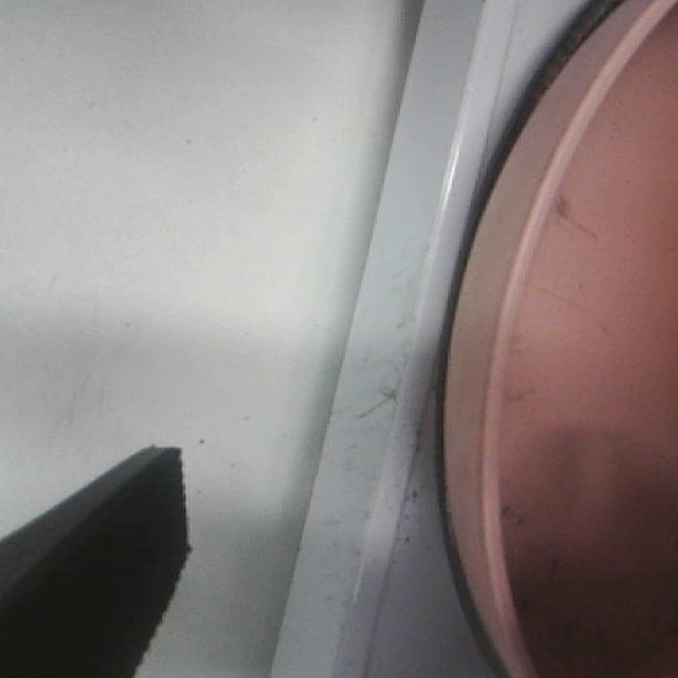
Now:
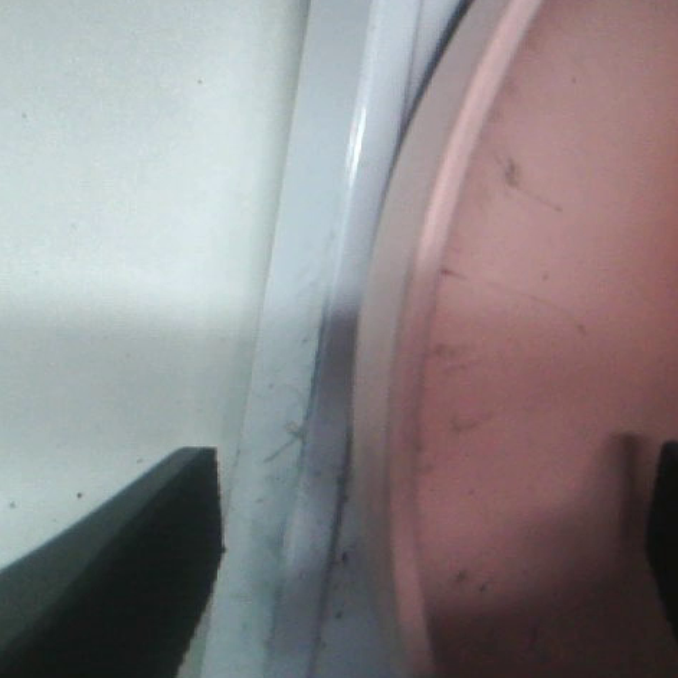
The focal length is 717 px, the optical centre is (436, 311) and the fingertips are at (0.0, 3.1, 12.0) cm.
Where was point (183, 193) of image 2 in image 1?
[298, 207]
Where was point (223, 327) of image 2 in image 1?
[322, 319]
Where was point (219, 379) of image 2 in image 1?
[316, 357]
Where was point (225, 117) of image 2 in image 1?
[334, 147]
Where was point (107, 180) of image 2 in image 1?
[243, 194]
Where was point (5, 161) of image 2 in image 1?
[171, 176]
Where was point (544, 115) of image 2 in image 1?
[588, 163]
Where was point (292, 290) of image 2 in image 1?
[388, 288]
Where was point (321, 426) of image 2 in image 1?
[409, 389]
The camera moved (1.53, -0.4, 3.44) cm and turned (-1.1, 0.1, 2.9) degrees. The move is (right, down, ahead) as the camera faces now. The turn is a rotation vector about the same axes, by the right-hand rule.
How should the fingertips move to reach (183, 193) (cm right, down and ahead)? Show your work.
Match in image 1: (298, 207)
Lens distortion: small
Without the rotation = (298, 207) rotated by (1.1, -0.1, -2.9) degrees = (291, 200)
Parallax in x = 291 - 183 = 108 px
Pixels from centre = 291 - 436 = -145 px
Depth = (focal length * move right - pixels from centre * move ahead) / parallax = (717 * 1.53 - (-145) * 3.44) / 108 = (1097.01 - (-498.8)) / 108 = 1595.81 / 108 = 14.8 cm
Right of the camera = (x - centre x) * depth / focal length = (183 - 436) * 14.8 / 717 = -5.2 cm
Down from the camera = (y - centre y) * depth / focal length = (193 - 311) * 14.8 / 717 = -2.4 cm
Offset = (right, down, depth) - fingertips = (-5.2, -2.4, 14.8) - (0.0, 3.1, 12.0) = (-5.2, -5.5, 2.8) cm
If I closed now, would that point be between the fingertips? no
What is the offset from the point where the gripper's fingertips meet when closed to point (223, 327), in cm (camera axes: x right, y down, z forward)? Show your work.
Match in image 1: (322, 319)
Lens distortion: small
Without the rotation = (322, 319) rotated by (1.1, -0.1, -2.9) degrees = (321, 311)
Parallax in x = 321 - 223 = 98 px
Pixels from centre = 321 - 436 = -115 px
Depth = (focal length * move right - pixels from centre * move ahead) / parallax = (717 * 1.53 - (-115) * 3.44) / 98 = (1097.01 - (-395.6)) / 98 = 1492.61 / 98 = 15.2 cm
Right of the camera = (x - centre x) * depth / focal length = (223 - 436) * 15.2 / 717 = -4.5 cm
Down from the camera = (y - centre y) * depth / focal length = (327 - 311) * 15.2 / 717 = 0.3 cm
Offset = (right, down, depth) - fingertips = (-4.5, 0.3, 15.2) - (0.0, 3.1, 12.0) = (-4.5, -2.8, 3.2) cm
If I closed now, would that point be between the fingertips? no
